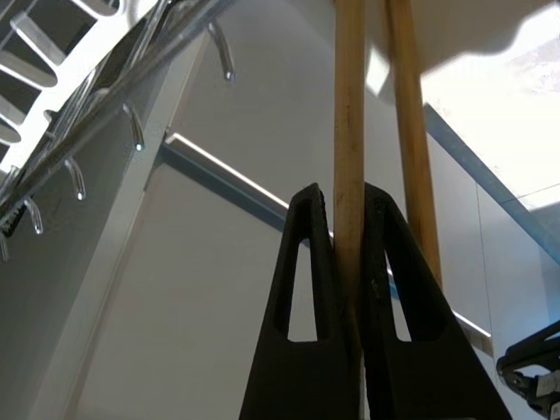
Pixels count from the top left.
Of the two, the spot at column 263, row 263 and the spot at column 17, row 167, the one nearest the camera is the spot at column 17, row 167.
The camera depth at the spot at column 38, row 120 is thirty centimetres.
The estimated distance from the spot at column 38, row 120 to the spot at column 82, row 50 is seven centimetres.
Relative to the camera, the spot at column 82, row 50 sits at a depth of twenty-six centimetres.
The spot at column 41, row 51 has a depth from the camera of twenty-five centimetres.
